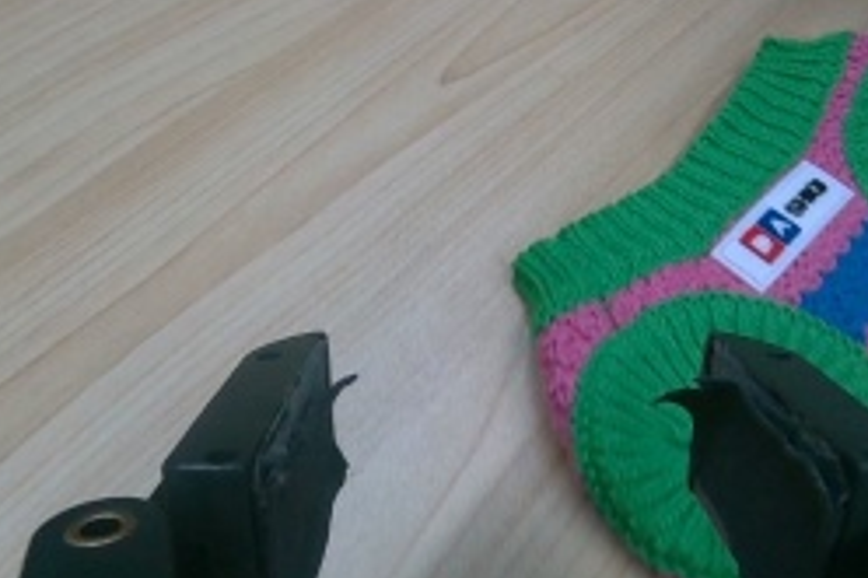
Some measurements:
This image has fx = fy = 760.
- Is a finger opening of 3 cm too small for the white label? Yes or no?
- No
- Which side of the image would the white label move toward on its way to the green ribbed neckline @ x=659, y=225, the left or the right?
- Left
